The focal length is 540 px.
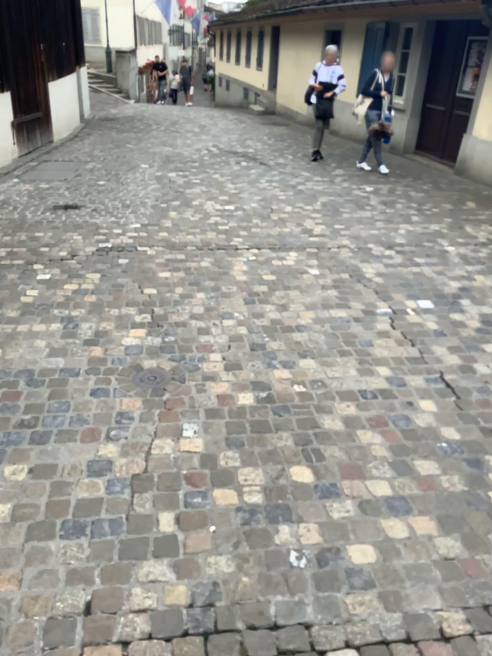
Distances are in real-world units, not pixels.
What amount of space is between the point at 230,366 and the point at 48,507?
46.8 inches

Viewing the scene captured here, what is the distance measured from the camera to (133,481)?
80.0 inches

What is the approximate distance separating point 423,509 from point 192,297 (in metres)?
2.07

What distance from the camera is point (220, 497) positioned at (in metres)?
1.99

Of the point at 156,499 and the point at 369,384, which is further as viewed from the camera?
the point at 369,384

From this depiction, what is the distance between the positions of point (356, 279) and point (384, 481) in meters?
2.13

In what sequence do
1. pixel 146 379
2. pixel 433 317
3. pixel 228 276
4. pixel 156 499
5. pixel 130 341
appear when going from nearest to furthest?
1. pixel 156 499
2. pixel 146 379
3. pixel 130 341
4. pixel 433 317
5. pixel 228 276

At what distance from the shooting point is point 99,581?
5.32ft

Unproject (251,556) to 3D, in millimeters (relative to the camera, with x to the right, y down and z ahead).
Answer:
(20, 772, 1758)

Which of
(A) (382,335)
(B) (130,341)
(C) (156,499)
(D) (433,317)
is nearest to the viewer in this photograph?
(C) (156,499)

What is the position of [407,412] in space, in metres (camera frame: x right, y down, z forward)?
(0.77, 0.44, 2.55)

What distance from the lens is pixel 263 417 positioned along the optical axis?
2.44 meters

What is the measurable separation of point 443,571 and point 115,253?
3.28 meters

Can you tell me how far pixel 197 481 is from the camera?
2053 mm

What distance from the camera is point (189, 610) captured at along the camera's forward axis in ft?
5.12

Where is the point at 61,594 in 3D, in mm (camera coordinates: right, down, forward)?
(-537, 801, 1568)

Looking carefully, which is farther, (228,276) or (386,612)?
(228,276)

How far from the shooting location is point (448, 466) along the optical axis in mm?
2225

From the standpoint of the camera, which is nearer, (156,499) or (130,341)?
(156,499)

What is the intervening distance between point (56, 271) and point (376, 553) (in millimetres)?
2957

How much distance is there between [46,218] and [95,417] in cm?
318

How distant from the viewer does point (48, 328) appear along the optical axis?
10.1ft

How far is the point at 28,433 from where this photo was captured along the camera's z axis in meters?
2.24
